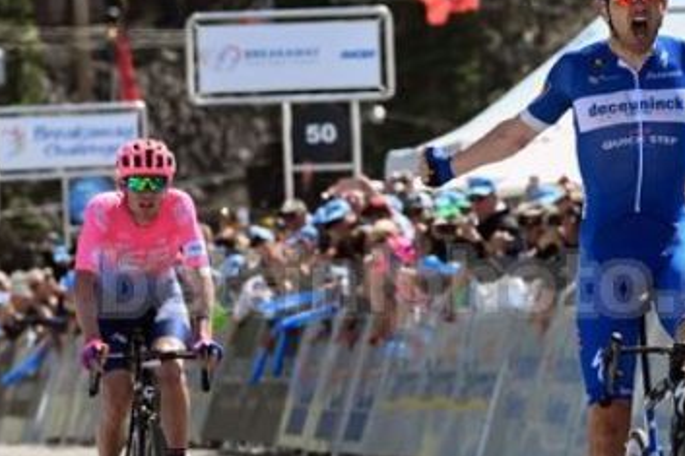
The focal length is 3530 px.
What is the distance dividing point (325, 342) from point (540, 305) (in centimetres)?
596

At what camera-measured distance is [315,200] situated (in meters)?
53.7

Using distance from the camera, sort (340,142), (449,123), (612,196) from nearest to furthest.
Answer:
(612,196), (340,142), (449,123)

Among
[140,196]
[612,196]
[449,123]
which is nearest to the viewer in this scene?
[612,196]

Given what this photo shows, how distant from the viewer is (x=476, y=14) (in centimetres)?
7159

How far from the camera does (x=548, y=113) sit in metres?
11.4

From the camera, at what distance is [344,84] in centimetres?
4834

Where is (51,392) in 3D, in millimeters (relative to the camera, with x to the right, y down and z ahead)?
(-3262, 1850, 39692)

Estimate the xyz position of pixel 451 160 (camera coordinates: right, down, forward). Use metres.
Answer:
(0.35, -0.22, 11.38)

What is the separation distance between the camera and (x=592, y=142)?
442 inches

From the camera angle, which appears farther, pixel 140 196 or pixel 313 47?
pixel 313 47

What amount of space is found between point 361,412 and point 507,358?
375 centimetres

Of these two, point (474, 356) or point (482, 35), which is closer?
point (474, 356)

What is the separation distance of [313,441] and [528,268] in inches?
229

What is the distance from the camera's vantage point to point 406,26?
7426 cm

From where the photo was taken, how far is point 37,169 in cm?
6003

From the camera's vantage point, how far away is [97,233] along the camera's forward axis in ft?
51.1

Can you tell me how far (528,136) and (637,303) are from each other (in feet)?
2.63

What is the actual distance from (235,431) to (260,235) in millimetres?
1786

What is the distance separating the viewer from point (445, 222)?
25477mm

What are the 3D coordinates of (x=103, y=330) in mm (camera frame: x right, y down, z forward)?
(-1057, 456, 15677)

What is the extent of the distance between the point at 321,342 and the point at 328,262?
1.06 metres

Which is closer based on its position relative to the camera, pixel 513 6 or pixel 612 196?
pixel 612 196
